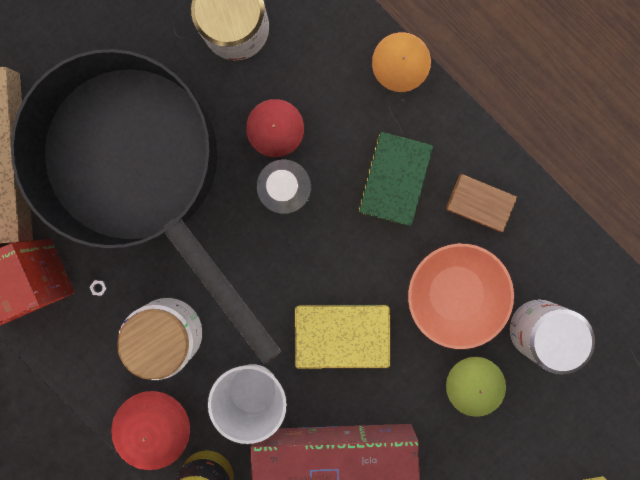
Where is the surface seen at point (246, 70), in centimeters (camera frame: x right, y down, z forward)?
(-8.2, -18.8, 119.0)

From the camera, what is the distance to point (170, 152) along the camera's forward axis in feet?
3.899

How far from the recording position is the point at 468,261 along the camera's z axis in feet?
3.889

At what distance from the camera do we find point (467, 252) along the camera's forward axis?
117.3 cm

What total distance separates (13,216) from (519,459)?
2.023 ft

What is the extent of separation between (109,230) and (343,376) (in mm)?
308

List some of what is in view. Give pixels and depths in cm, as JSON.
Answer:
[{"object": "bowl", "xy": [461, 296], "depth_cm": 119.3}, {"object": "sponge", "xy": [395, 178], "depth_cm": 116.6}]

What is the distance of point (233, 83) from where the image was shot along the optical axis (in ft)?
3.905

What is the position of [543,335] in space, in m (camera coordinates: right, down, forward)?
(0.225, 0.096, 1.076)

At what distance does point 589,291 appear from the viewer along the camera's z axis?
3.927 ft

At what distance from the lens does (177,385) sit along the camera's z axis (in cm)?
120.0

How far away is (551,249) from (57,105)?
57.0cm

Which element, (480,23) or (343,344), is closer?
(343,344)

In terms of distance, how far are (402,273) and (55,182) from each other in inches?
15.71

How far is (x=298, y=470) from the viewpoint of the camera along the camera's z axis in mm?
1112

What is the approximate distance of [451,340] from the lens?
46.09 inches

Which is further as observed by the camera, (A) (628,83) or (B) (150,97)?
(A) (628,83)
